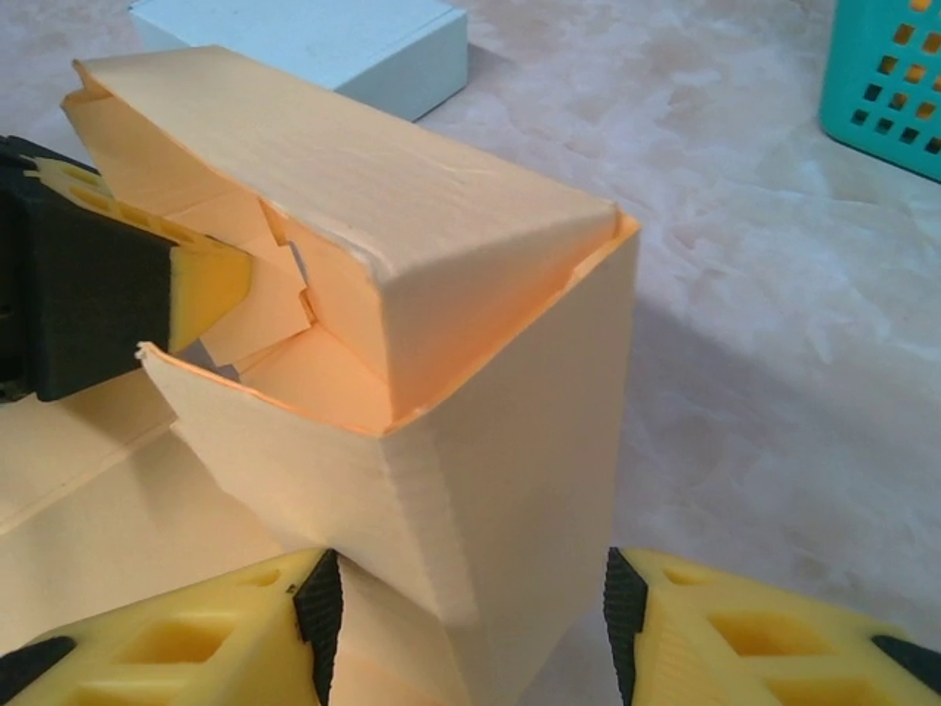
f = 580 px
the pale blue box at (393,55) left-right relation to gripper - Left
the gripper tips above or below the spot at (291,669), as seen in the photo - Above
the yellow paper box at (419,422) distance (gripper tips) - 0.041 m
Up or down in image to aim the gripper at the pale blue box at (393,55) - Up
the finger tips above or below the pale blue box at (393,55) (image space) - Below
